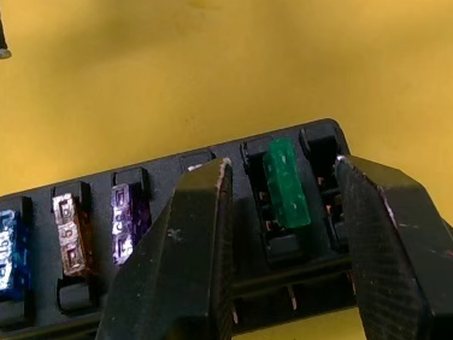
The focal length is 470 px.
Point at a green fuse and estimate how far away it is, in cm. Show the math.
Location: (286, 187)
Opposite edges: (274, 139), (295, 228)
Apparent size = sqrt((295 - 274)^2 + (228 - 139)^2) = 91 px
Actual size ≈ 2.2 cm
Depth = focal length * actual size / apparent size = 470 * 2.2 / 91 = 11.4 cm
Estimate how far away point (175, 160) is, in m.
0.122
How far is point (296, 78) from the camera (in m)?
0.161
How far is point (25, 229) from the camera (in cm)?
11.9
